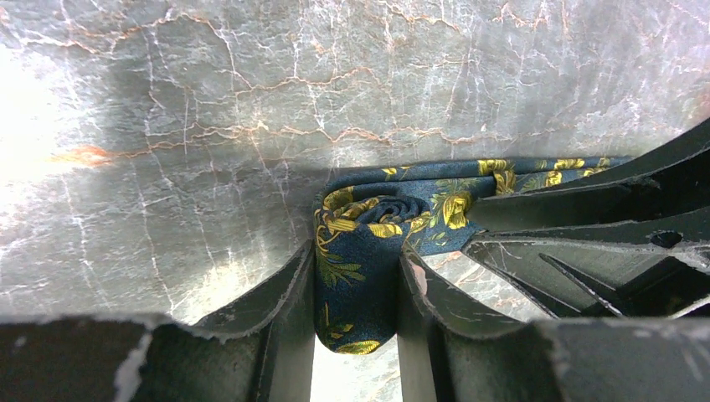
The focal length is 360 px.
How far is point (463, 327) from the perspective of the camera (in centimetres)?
6.4

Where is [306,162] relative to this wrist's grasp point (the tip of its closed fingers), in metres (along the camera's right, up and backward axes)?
(-0.021, 0.035, -0.003)

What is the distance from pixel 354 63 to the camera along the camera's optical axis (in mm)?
150

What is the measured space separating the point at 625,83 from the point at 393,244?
0.284 meters

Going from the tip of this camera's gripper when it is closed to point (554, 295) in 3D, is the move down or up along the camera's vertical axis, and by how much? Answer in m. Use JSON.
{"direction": "down", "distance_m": 0.028}

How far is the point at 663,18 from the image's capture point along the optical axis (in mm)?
289

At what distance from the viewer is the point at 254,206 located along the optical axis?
0.477ft

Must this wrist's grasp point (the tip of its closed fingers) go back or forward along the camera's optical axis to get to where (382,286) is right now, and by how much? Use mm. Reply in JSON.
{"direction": "back", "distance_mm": 30}

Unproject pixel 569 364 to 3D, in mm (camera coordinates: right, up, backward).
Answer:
(18, -14, -32)

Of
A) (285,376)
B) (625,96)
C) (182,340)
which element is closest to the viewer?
(182,340)

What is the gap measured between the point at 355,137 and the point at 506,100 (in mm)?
105

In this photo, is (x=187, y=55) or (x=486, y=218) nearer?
(x=187, y=55)

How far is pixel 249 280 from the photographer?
15.5 cm

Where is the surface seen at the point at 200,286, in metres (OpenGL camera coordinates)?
(-0.064, -0.034, -0.144)

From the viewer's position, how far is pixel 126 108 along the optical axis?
0.112 m

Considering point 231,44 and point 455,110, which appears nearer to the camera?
point 231,44

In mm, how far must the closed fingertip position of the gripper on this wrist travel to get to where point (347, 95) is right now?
64

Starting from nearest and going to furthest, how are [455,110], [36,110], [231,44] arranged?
[36,110] → [231,44] → [455,110]

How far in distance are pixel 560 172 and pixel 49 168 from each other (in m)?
0.286

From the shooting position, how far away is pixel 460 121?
19.6 centimetres

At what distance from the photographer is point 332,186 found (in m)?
0.162

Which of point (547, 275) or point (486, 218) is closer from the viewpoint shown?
point (547, 275)

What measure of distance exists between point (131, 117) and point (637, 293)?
21.6cm

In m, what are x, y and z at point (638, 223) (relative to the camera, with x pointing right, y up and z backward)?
(0.116, -0.009, -0.149)

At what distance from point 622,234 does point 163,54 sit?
18.5cm

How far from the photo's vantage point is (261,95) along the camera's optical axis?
0.134m

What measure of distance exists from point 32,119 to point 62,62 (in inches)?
0.71
